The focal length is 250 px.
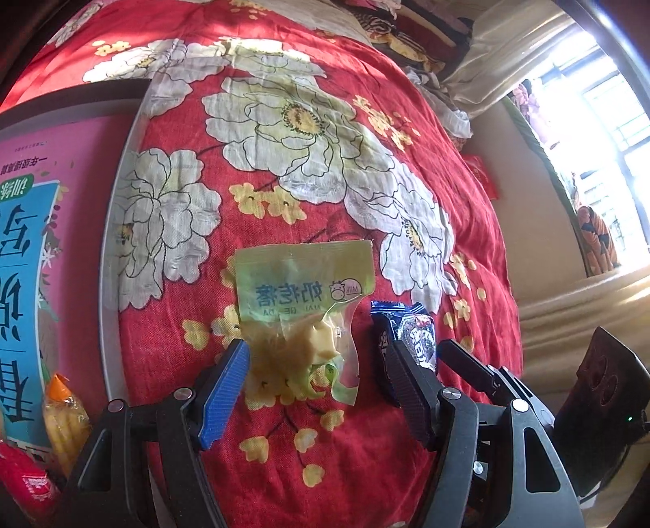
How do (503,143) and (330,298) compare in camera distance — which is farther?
(503,143)

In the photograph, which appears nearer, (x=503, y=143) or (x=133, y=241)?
(x=133, y=241)

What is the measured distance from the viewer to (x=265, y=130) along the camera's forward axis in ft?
0.564

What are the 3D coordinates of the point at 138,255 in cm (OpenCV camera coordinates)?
(-10.0, -1.3, 11.2)

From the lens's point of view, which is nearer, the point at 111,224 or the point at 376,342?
the point at 111,224

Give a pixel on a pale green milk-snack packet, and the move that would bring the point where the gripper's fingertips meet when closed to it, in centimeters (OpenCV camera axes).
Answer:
(302,309), offset (-0.9, -1.7, 1.0)

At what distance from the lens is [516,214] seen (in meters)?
1.116

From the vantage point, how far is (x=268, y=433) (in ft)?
0.383

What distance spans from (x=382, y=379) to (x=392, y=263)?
84 millimetres

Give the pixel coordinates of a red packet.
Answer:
(28, 483)

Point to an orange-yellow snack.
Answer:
[65, 418]

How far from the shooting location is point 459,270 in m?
0.245

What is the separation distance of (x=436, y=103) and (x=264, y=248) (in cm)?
132.6

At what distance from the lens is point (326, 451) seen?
12.8 cm

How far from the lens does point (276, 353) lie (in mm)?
124

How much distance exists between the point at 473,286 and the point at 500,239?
0.438 feet

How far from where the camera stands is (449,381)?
0.184 meters

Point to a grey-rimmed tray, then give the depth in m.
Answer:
(111, 228), 0.095 m

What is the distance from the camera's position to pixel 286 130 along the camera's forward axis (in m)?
0.181

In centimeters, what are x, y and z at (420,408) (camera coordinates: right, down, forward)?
(3.3, 4.3, 7.0)

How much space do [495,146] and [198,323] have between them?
1732 millimetres
